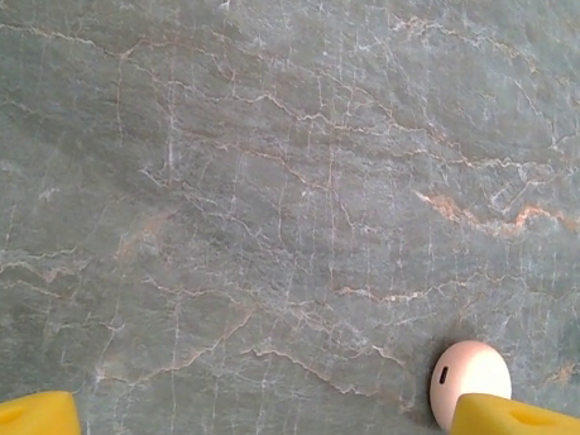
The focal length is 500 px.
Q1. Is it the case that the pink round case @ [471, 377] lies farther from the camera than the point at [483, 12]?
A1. No

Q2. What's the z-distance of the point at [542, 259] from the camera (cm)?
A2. 32cm

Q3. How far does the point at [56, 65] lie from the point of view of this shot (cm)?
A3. 15cm

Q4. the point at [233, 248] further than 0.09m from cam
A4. Yes

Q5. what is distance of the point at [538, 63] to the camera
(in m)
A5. 0.33m

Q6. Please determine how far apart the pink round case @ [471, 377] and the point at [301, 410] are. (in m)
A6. 0.09m

